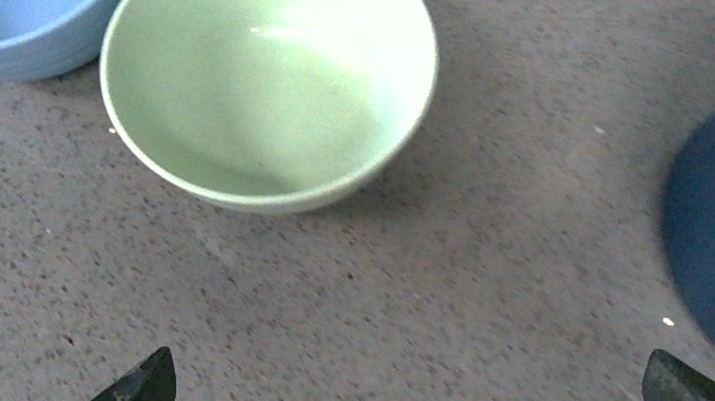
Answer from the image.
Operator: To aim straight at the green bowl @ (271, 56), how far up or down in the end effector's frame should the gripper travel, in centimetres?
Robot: Up: 0.3 centimetres.
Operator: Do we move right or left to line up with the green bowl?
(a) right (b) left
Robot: (b)
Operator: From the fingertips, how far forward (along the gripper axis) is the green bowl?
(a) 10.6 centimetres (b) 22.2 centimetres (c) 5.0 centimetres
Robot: (b)
